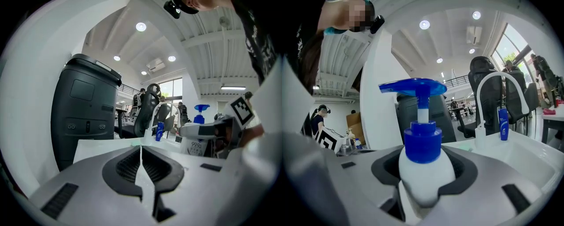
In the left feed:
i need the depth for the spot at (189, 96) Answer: The camera is 394.0 centimeters from the spot at (189, 96).
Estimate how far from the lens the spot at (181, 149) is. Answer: Its depth is about 13.8 centimeters.
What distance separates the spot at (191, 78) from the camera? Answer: 200.5 centimeters.
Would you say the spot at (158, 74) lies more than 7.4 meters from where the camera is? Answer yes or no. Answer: no
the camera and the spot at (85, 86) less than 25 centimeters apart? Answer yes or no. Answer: no
